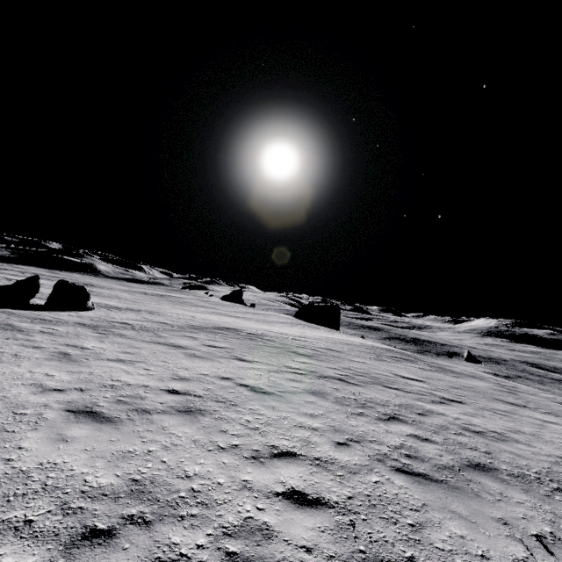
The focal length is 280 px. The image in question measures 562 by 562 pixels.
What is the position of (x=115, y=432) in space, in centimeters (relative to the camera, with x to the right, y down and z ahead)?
(-266, 243, 451)

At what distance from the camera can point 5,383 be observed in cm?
564

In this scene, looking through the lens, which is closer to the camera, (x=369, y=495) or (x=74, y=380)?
(x=369, y=495)

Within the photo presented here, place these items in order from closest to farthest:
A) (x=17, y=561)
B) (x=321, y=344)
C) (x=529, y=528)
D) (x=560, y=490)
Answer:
(x=17, y=561), (x=529, y=528), (x=560, y=490), (x=321, y=344)

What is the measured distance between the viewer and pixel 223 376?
8617mm

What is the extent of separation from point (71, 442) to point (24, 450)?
0.51 meters

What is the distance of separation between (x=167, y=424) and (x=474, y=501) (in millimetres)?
5148

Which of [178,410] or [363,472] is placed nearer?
[363,472]

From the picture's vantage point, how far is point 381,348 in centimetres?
2916

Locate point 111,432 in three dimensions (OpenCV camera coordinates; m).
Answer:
(-2.72, 2.42, 4.49)

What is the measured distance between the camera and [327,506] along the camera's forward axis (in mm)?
3629

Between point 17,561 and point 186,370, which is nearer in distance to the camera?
point 17,561

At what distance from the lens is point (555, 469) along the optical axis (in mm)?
6148

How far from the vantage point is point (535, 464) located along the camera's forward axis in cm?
617

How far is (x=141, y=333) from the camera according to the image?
1436 centimetres

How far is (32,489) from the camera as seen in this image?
3.10m

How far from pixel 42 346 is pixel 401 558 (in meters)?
10.6

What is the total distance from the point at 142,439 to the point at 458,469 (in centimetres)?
567

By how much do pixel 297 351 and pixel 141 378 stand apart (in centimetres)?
966

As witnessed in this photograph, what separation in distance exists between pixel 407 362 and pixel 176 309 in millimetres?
31176

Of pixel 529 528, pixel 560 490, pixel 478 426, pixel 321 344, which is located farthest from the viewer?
pixel 321 344

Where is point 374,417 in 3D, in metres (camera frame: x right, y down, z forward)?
(2.44, 3.56, 7.33)

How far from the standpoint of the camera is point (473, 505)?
4230 mm
